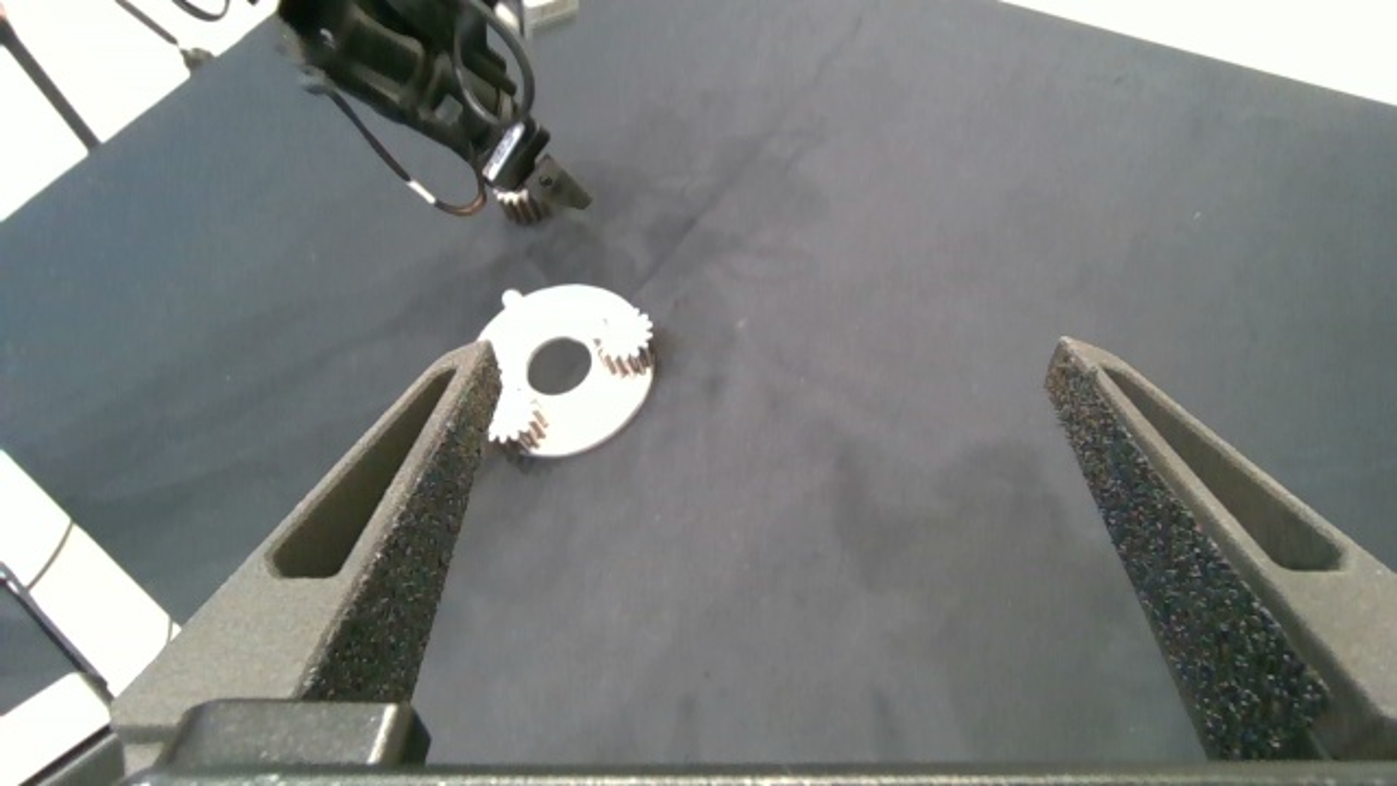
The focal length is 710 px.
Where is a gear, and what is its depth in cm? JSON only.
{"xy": [627, 330], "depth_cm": 49.4}
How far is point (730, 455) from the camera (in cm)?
47.2
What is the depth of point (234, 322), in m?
0.58
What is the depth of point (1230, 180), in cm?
52.5
